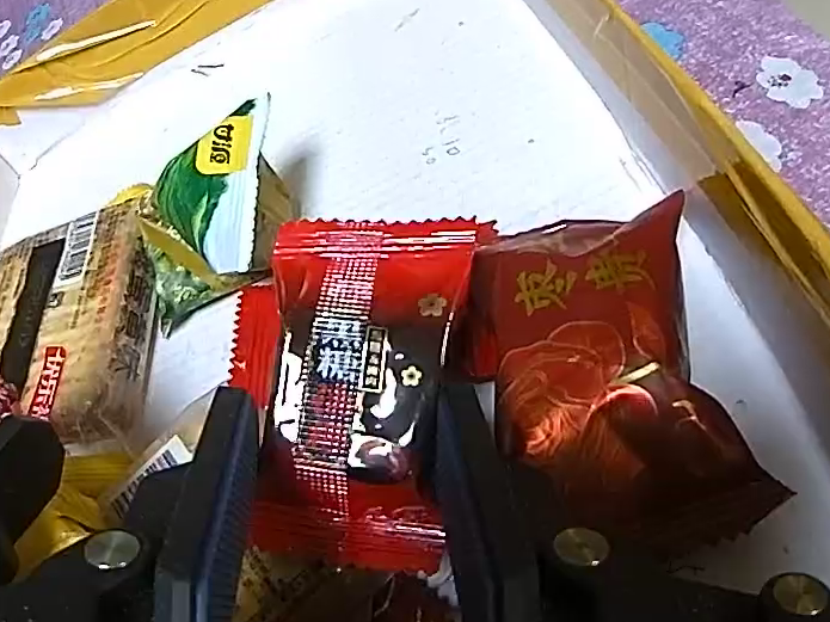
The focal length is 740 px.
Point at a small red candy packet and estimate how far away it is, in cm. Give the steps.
Location: (336, 345)
Opposite edges: (319, 558), (374, 222)
Apparent size = √((374 − 319)² + (558 − 222)²) = 340 px
Physical size ≈ 6.0 cm
Distance from the camera = focal length × physical size / apparent size = 740 × 6.0 / 340 = 13.1 cm
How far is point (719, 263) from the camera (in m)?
0.14
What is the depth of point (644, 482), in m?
0.10
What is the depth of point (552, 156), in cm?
17.9
